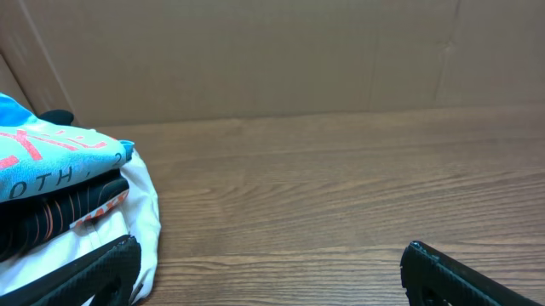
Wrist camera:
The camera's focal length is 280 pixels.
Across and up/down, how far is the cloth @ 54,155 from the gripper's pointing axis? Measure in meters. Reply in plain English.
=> To line the gripper up with the cloth @ 54,155 in its own frame, it should move 0.173 m to the left and 0.024 m down.
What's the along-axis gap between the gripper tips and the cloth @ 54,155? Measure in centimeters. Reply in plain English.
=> Along the tool axis, the cloth @ 54,155 sits beyond the tool tip by 12.2 cm.
